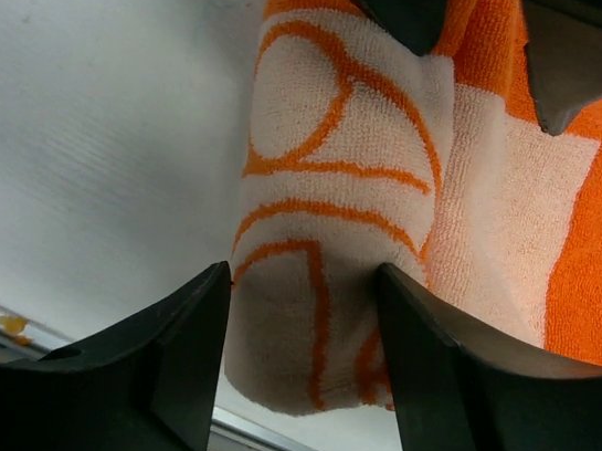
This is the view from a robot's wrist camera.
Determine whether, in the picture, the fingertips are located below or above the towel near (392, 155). Below
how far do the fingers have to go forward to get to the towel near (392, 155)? Approx. 2.4 cm
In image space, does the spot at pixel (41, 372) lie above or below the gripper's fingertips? Below
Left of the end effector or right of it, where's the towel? Right
